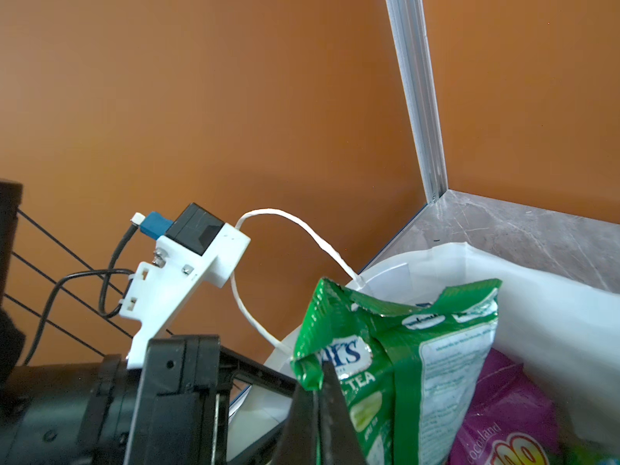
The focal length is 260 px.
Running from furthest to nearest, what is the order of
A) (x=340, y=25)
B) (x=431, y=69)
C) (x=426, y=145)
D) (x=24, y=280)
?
(x=426, y=145), (x=431, y=69), (x=340, y=25), (x=24, y=280)

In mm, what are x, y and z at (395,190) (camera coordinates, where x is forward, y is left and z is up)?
(605, -202, 93)

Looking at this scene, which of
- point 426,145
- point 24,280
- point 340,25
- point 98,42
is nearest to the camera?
point 98,42

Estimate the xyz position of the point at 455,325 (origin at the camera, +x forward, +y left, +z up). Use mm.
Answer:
(118, -67, -40)

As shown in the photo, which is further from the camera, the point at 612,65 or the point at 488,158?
the point at 488,158

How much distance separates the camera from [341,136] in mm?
487

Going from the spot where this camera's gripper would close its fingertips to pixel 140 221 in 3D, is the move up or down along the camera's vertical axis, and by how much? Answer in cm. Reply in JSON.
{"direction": "up", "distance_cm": 5.6}

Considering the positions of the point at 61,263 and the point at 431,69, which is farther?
the point at 431,69

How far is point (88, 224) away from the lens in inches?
13.01

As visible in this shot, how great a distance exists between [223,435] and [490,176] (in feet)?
2.091

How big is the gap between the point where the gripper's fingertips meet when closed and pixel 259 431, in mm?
84

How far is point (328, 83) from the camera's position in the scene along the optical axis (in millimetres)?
442

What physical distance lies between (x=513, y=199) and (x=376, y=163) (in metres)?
0.300

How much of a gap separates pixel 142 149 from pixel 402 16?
48.6 cm

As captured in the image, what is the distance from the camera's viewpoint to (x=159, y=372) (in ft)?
0.343

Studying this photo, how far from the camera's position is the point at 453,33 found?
1.447ft

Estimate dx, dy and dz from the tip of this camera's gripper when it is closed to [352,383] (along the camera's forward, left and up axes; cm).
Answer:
(-0.1, -1.2, -0.2)

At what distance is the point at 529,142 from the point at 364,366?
0.551 metres

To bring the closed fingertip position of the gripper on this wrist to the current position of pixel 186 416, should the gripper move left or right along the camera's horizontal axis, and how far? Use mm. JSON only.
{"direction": "left", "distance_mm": 51}

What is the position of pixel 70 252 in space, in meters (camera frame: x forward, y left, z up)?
(0.328, 0.291, -0.022)

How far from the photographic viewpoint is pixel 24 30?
0.853 ft

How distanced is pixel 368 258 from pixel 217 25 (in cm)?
48.7

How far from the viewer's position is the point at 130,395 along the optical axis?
11.7cm

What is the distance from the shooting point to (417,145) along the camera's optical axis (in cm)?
59.8

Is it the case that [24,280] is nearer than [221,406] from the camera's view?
No

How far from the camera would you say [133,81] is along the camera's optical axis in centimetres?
31.3

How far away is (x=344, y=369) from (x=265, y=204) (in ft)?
1.218
